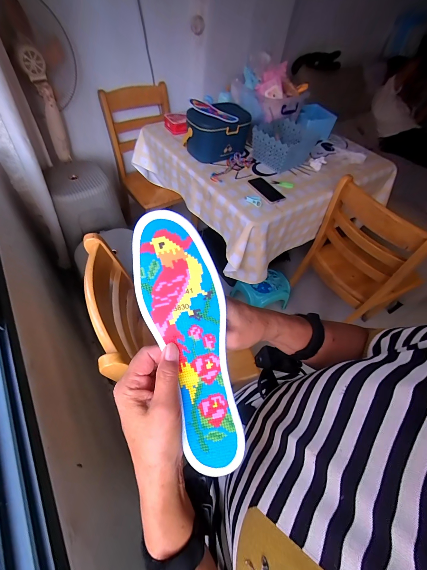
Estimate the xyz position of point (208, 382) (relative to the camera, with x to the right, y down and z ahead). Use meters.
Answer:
(-0.006, 0.098, 0.238)

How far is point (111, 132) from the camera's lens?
1514 millimetres

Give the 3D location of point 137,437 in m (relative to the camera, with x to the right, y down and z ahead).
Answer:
(-0.065, 0.130, 0.195)

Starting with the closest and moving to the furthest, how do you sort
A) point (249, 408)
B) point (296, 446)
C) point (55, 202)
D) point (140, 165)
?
point (296, 446) < point (249, 408) < point (55, 202) < point (140, 165)

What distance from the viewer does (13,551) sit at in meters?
0.264

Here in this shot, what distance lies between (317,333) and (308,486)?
0.606 feet

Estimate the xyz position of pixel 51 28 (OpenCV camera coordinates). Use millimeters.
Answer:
(-710, -1102, 1081)

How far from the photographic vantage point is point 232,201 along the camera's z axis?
3.419 feet

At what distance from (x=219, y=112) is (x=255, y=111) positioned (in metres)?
0.319

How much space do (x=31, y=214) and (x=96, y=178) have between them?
1.104 feet

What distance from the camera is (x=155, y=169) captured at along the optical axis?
1438 mm

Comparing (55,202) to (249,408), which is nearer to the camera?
(249,408)

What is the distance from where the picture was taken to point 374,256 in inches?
45.49

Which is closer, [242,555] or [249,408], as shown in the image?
[242,555]

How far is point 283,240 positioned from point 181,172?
580 millimetres

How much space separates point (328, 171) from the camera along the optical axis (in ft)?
4.233

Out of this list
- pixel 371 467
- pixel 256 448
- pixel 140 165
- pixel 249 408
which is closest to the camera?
pixel 371 467

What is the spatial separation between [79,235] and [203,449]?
1.228 meters

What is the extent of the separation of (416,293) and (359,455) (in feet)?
6.386

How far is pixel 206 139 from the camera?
113.0 centimetres

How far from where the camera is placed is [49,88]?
107.3 centimetres

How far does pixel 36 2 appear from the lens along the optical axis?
1006mm

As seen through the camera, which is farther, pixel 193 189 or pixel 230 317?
pixel 193 189
